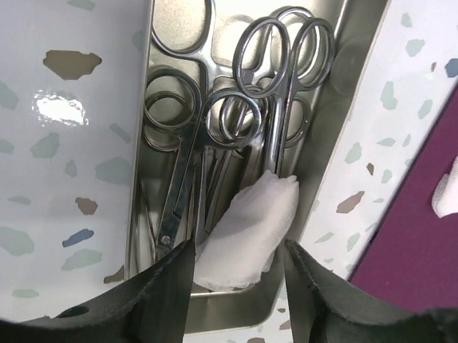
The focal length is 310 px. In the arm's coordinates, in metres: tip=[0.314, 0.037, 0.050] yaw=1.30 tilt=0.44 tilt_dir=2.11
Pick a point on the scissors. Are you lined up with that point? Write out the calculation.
Scissors: pixel (196, 138)
Spot straight below the gripper: (233, 228)
Gap right in the picture ≈ -0.014 m
Gap up in the picture ≈ 0.045 m
Picture right, in the arm's axes = (cos(yaw), sin(yaw)) = (cos(1.30), sin(1.30)) = (0.267, 0.964)
Picture up, in the arm's axes = (-sin(yaw), cos(yaw)) = (-0.964, 0.267)
Move = gap right × picture right + gap up × picture up = -0.014 × (0.267, 0.964) + 0.045 × (-0.964, 0.267) = (-0.047, -0.001) m
Target = tip + move = (0.314, 0.037) + (-0.047, -0.001) = (0.267, 0.036) m
Distance to move = √((-0.047)² + (-0.001)²) = 0.047 m
Lined up (within 0.02 m)? 0.047 ≥ 0.02, so no
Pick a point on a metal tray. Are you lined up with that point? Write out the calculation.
Metal tray: pixel (178, 20)
Spot straight below the gripper: (233, 228)
Gap right in the picture ≈ -0.015 m
Gap up in the picture ≈ 0.092 m
Picture right, in the arm's axes = (cos(yaw), sin(yaw)) = (cos(1.30), sin(1.30)) = (0.267, 0.964)
Picture up, in the arm's axes = (-sin(yaw), cos(yaw)) = (-0.964, 0.267)
Move = gap right × picture right + gap up × picture up = -0.015 × (0.267, 0.964) + 0.092 × (-0.964, 0.267) = (-0.093, 0.010) m
Target = tip + move = (0.314, 0.037) + (-0.093, 0.010) = (0.221, 0.047) m
Distance to move = √((-0.093)² + 0.010²) = 0.094 m
Lined up (within 0.02 m)? 0.094 ≥ 0.02, so no
